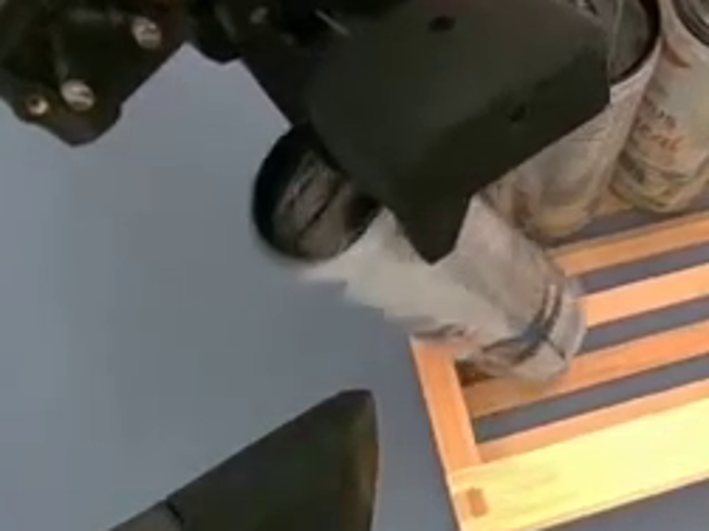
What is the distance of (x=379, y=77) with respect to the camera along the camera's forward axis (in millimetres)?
216

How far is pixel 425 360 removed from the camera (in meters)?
0.414

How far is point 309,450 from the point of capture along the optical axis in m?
0.089

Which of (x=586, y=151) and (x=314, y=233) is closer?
(x=314, y=233)

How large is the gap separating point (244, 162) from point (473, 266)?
7.36 inches

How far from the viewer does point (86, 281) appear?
0.462 metres

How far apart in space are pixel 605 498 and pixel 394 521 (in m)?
0.096

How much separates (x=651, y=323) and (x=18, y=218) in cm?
30.1

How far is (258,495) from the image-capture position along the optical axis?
0.263 feet

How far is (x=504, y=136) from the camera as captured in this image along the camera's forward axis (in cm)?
20.8

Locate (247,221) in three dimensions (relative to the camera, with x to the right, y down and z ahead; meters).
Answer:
(-0.048, -0.021, 0.462)

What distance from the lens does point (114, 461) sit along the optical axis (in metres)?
0.433

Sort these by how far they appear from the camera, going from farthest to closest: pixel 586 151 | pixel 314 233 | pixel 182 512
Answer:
pixel 586 151 > pixel 314 233 > pixel 182 512

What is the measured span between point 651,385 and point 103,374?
0.248 metres

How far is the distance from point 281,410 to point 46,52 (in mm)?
243

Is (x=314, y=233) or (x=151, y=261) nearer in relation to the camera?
(x=314, y=233)

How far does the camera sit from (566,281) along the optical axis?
1.289 feet

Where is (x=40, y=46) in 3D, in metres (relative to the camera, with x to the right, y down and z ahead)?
(-0.065, -0.047, 0.217)

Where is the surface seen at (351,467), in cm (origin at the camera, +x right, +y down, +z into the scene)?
(0.0, 2.0, 9.5)

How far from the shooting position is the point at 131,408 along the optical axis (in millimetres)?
440

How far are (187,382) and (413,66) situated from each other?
0.261 meters

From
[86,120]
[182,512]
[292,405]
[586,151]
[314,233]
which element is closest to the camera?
[182,512]
